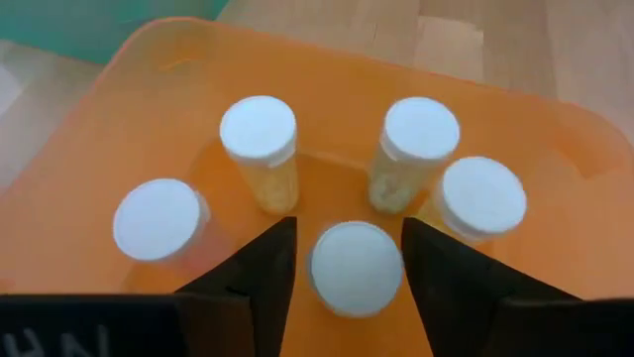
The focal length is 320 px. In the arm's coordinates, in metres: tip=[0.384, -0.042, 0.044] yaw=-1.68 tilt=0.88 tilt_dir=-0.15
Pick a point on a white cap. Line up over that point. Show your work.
White cap: pixel (355, 264)
Spot straight below the gripper: (349, 237)
Gap right in the image ≈ -0.001 m
Gap up in the image ≈ -0.012 m
Image right, in the arm's axes = (cos(yaw), sin(yaw)) = (cos(-1.68), sin(-1.68)) = (-0.109, -0.994)
Image up, in the arm's axes = (-sin(yaw), cos(yaw)) = (0.994, -0.109)
Move = gap right × image right + gap up × image up = -0.001 × (-0.109, -0.994) + (-0.012) × (0.994, -0.109) = (-0.012, 0.002) m
Goal = tip + move = (0.384, -0.042) + (-0.012, 0.002) = (0.372, -0.040) m
Distance to move = √((-0.012)² + 0.002²) = 0.012 m
Lined up already (within 0.02 m)? 0.012 < 0.02, so yes
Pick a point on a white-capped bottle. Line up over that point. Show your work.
White-capped bottle: pixel (474, 208)
Spot straight below the gripper: (349, 237)
Gap right in the image ≈ 0.037 m
Gap up in the image ≈ 0.004 m
Image right, in the arm's axes = (cos(yaw), sin(yaw)) = (cos(-1.68), sin(-1.68)) = (-0.109, -0.994)
Image up, in the arm's axes = (-sin(yaw), cos(yaw)) = (0.994, -0.109)
Move = gap right × image right + gap up × image up = 0.037 × (-0.109, -0.994) + 0.004 × (0.994, -0.109) = (0.000, -0.037) m
Goal = tip + move = (0.384, -0.042) + (0.000, -0.037) = (0.384, -0.079) m
Distance to move = √(0.000² + (-0.037)²) = 0.037 m
Lined up already (within 0.02 m)? 0.037 ≥ 0.02, so no
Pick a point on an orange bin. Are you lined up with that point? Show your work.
Orange bin: pixel (135, 137)
Spot straight below the gripper: (349, 237)
Gap right in the image ≈ -0.112 m
Gap up in the image ≈ 0.073 m
Image right, in the arm's axes = (cos(yaw), sin(yaw)) = (cos(-1.68), sin(-1.68)) = (-0.109, -0.994)
Image up, in the arm's axes = (-sin(yaw), cos(yaw)) = (0.994, -0.109)
Move = gap right × image right + gap up × image up = -0.112 × (-0.109, -0.994) + 0.073 × (0.994, -0.109) = (0.085, 0.103) m
Goal = tip + move = (0.384, -0.042) + (0.085, 0.103) = (0.469, 0.061) m
Distance to move = √(0.085² + 0.103²) = 0.134 m
Lined up (within 0.02 m)? 0.134 ≥ 0.02, so no
